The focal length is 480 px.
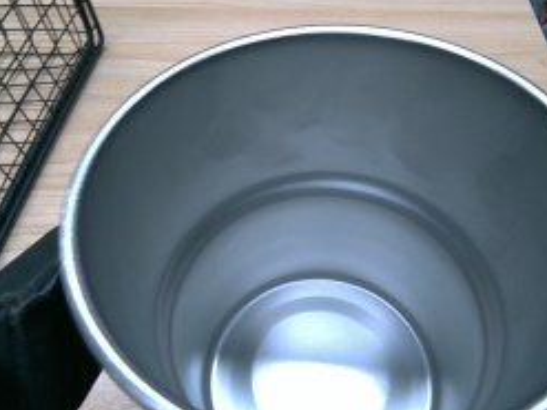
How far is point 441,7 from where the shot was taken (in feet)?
0.826

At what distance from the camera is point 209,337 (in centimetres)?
10.3

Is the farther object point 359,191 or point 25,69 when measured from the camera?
point 25,69

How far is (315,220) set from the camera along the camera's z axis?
0.112m

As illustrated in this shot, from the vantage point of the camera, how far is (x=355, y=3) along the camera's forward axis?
0.845ft

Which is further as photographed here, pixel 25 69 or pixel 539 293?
pixel 25 69

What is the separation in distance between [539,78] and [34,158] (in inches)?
8.53

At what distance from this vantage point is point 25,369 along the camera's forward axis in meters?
0.062

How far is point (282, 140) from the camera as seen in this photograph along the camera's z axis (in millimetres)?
102

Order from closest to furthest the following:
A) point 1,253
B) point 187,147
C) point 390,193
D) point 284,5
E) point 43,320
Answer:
point 43,320, point 187,147, point 390,193, point 1,253, point 284,5

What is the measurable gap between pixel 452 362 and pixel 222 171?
0.062 meters

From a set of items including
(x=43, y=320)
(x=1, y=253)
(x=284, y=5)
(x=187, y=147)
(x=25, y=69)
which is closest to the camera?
(x=43, y=320)

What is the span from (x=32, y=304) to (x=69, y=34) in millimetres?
225

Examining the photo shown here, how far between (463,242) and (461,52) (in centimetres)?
3.7

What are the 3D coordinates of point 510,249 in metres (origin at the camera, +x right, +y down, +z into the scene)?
(0.041, 0.008, 0.081)

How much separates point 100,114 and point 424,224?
0.156 metres

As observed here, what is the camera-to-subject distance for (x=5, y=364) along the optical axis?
61mm

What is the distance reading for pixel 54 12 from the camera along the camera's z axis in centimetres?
26.6

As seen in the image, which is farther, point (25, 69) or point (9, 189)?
point (25, 69)

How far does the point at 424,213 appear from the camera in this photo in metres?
0.103

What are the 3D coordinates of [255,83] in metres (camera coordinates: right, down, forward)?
(-0.003, -0.022, 0.088)

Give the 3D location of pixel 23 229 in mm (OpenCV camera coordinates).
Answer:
(-89, 9, 172)

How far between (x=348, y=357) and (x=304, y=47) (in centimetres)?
6.6
